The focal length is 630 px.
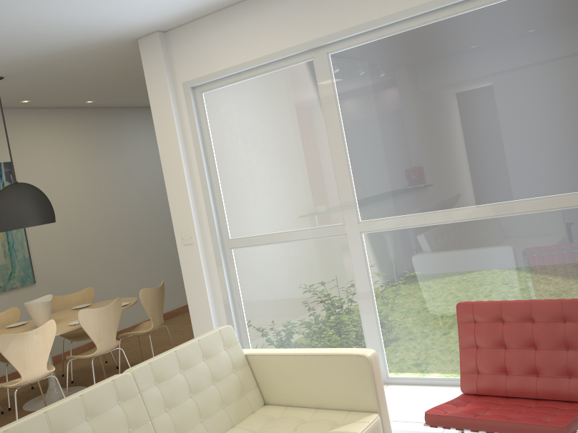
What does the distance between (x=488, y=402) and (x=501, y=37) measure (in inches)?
90.5

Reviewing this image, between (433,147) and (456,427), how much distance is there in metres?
2.03

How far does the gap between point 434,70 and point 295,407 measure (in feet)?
8.01

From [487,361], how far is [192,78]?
3.41 meters

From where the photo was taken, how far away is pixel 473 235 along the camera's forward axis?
441 centimetres

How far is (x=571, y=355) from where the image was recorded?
3.25m

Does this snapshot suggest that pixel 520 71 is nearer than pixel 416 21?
Yes

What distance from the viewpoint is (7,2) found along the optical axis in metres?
4.16

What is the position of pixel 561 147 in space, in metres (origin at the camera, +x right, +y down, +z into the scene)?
(1.73, -0.44, 4.02)

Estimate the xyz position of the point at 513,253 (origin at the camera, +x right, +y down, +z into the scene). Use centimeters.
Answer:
(151, 25, 428)

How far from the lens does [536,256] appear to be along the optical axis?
13.8ft

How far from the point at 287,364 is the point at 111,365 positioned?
431 centimetres

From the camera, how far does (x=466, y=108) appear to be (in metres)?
4.30

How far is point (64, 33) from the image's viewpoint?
5071mm

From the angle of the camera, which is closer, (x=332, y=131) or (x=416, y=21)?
(x=416, y=21)

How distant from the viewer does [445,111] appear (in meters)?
4.38

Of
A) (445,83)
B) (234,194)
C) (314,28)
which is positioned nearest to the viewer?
(445,83)

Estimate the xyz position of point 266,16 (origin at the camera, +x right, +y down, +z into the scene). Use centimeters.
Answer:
(-18, -159, 498)

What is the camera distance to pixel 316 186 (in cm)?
504

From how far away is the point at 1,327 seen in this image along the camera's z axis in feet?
21.8

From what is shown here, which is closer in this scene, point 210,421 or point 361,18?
point 210,421

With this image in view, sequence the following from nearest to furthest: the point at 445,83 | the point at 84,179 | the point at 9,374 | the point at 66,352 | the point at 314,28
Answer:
1. the point at 445,83
2. the point at 314,28
3. the point at 9,374
4. the point at 66,352
5. the point at 84,179

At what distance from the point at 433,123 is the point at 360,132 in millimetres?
572
